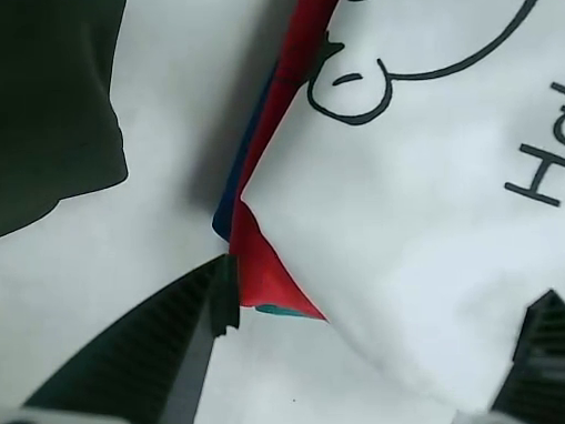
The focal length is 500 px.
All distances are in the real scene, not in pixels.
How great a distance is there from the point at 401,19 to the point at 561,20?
48 mm

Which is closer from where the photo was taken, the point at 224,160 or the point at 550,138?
the point at 550,138

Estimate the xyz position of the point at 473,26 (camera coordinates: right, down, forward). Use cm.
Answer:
(6.0, -5.9, 15.9)

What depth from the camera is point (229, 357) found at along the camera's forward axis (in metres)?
0.236

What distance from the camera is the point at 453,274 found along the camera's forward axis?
161 mm

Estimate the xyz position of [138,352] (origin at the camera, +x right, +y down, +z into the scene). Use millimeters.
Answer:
(-27, 27, 95)

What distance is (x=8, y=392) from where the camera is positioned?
0.738 feet

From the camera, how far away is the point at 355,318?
16.6 cm

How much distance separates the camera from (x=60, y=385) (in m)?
0.084

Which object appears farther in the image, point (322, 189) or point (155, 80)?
point (155, 80)

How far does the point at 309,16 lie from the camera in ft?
0.596

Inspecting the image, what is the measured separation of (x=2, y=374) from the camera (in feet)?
0.732

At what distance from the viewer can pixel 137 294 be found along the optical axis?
22.5 cm

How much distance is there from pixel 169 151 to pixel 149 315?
0.123 meters

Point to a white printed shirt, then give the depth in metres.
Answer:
(434, 157), 0.159 metres

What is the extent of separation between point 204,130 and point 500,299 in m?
0.133

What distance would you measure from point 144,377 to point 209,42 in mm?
159
